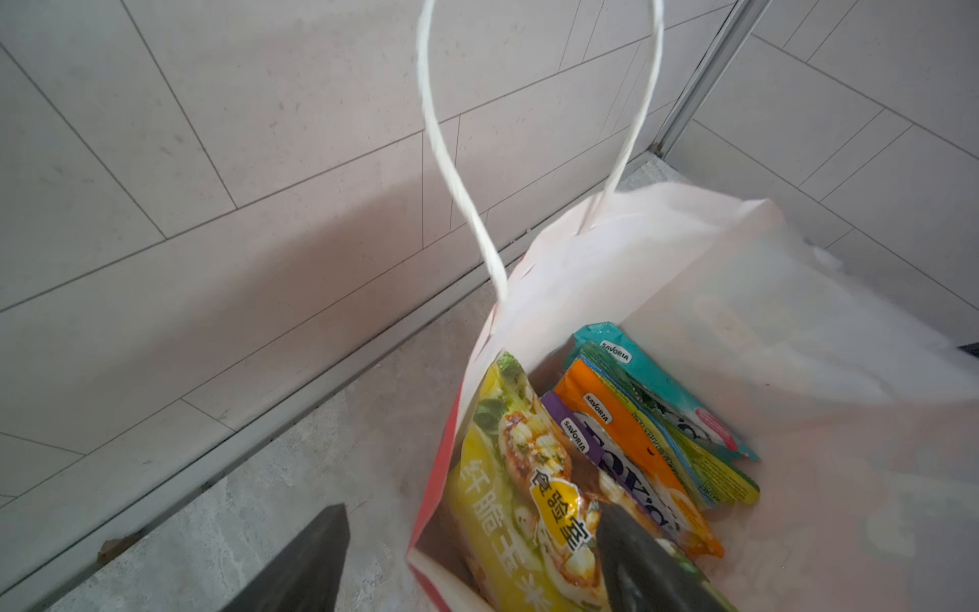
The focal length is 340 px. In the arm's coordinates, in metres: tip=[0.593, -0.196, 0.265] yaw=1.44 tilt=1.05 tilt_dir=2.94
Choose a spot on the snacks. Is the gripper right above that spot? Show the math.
Snacks: at (626, 430)
Going straight down, the gripper lands at: (442, 541)
Offset right in the picture: about 0.129 m
Offset up in the picture: about 0.063 m
Picture right, in the arm's axes = (cos(yaw), sin(yaw)) = (cos(1.44), sin(1.44)) = (0.130, 0.991)
Picture up, in the arm's axes = (-sin(yaw), cos(yaw)) = (-0.991, 0.130)
Move = offset right * picture right + offset up * picture up = 0.129 * (0.130, 0.991) + 0.063 * (-0.991, 0.130) = (-0.046, 0.136) m
New position = tip + move = (0.593, -0.196) + (-0.046, 0.136) = (0.547, -0.060) m
Distance to move = sqrt((-0.046)^2 + 0.136^2) = 0.144 m
Lined up (within 0.02 m)? 0.144 >= 0.02, so no
